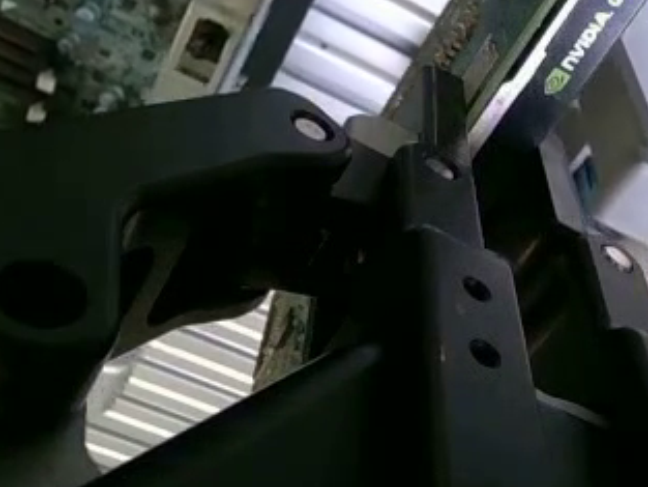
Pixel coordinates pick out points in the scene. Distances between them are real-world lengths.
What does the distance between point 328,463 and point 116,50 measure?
0.367 meters

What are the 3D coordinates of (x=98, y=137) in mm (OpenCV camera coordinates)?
(-23, -11, 90)

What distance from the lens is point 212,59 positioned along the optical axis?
23.8cm

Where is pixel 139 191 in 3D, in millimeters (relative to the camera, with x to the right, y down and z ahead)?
(-18, -5, 85)

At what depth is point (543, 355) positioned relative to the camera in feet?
0.371

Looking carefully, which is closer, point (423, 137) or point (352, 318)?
point (352, 318)

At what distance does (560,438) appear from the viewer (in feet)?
0.277

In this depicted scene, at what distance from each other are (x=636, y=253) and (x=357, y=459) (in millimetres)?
300

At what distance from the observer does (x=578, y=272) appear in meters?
0.113

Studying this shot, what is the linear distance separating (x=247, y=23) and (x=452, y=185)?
0.446 feet

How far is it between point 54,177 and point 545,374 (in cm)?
6.7

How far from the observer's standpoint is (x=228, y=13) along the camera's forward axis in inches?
8.99

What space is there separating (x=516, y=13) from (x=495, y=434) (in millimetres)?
82

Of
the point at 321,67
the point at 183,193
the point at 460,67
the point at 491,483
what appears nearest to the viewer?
the point at 491,483

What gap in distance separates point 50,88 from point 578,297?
345mm

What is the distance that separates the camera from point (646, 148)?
280 millimetres

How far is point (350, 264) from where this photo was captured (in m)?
0.113

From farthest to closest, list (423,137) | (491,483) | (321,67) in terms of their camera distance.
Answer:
1. (321,67)
2. (423,137)
3. (491,483)

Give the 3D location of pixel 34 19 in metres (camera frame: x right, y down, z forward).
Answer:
(-0.136, -0.107, 0.403)

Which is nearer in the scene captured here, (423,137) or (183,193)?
(183,193)

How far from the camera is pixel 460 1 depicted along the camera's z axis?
0.160 meters

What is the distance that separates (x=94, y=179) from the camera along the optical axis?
84 millimetres

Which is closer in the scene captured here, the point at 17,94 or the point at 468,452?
the point at 468,452
